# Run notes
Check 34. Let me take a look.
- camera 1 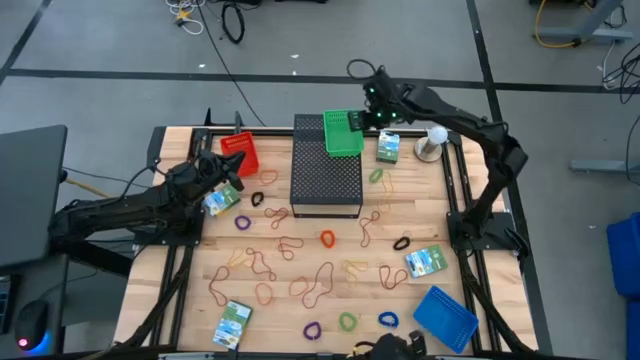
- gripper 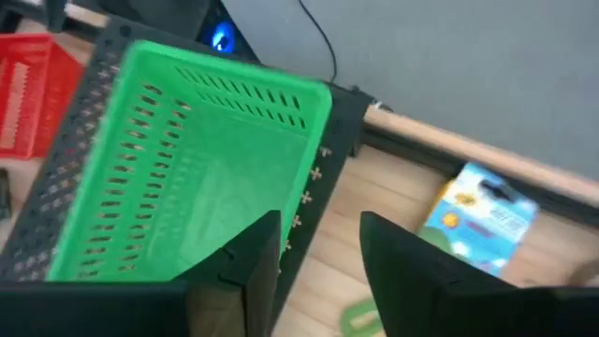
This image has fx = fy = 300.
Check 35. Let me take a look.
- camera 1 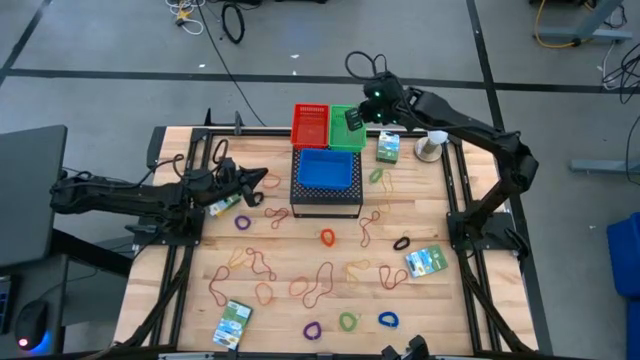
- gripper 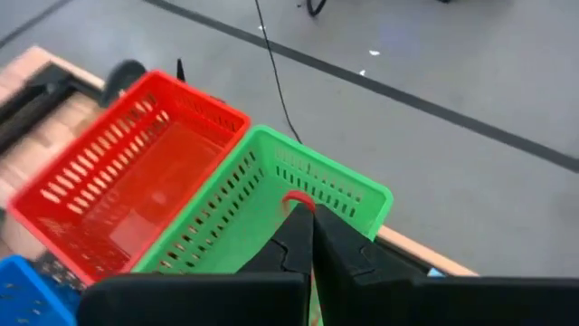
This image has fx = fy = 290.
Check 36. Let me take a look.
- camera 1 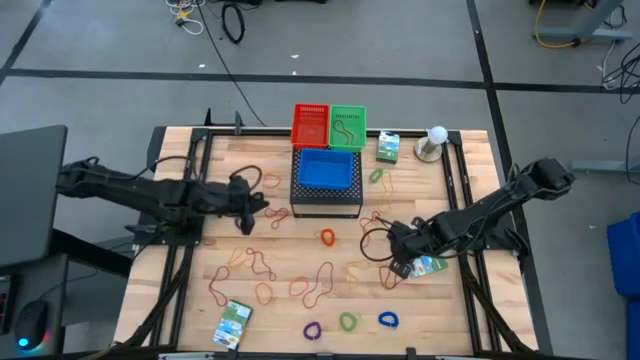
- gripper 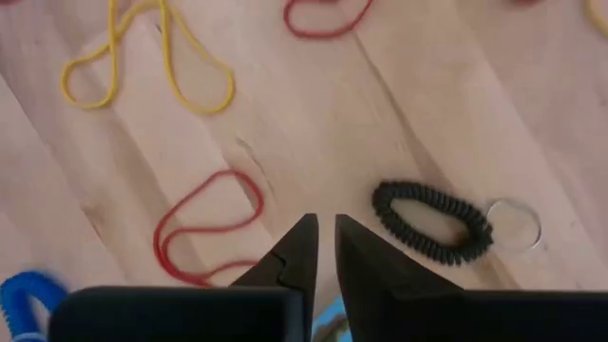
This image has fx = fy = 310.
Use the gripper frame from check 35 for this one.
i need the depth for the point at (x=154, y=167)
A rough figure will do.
274 mm
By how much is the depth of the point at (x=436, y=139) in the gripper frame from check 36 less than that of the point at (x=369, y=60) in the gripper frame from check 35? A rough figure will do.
1524 mm
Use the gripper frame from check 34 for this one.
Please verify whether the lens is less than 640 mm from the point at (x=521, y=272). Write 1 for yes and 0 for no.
1
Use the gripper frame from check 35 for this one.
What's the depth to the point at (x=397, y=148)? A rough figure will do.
1384 mm
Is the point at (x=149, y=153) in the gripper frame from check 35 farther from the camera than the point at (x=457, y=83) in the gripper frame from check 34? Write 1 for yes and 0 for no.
0
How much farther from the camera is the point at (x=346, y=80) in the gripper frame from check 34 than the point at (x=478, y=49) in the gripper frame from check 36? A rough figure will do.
1047 mm
